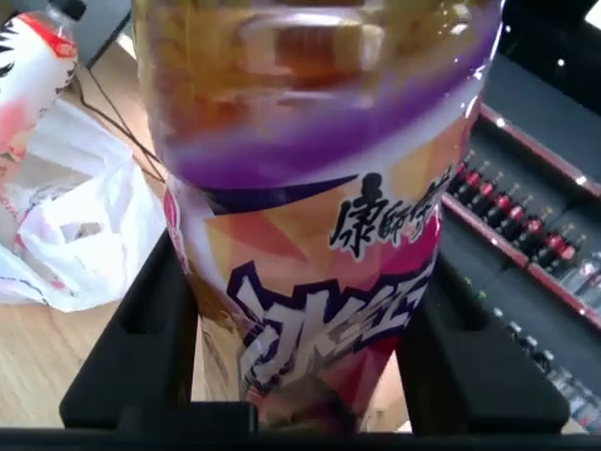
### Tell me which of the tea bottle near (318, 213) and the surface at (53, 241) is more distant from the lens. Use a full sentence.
Comparing the tea bottle near (318, 213) with the surface at (53, 241), the object at greater depth is the surface at (53, 241).

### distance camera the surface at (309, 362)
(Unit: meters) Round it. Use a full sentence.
The distance between the lens and the surface at (309, 362) is 0.09 m.

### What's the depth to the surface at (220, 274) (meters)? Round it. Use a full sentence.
The camera is separated from the surface at (220, 274) by 0.07 m.

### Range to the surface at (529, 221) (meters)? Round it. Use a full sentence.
The surface at (529, 221) appears at a camera distance of 1.99 m.

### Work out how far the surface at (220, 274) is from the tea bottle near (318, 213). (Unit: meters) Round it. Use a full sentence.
The distance separating the surface at (220, 274) and the tea bottle near (318, 213) is roughly 0.02 m.

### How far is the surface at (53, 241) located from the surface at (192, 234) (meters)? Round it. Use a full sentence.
A straight line from the surface at (53, 241) to the surface at (192, 234) would be 0.37 m long.

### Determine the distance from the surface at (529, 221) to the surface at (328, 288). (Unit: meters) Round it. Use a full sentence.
The actual distance between the surface at (529, 221) and the surface at (328, 288) is close to 2.17 m.

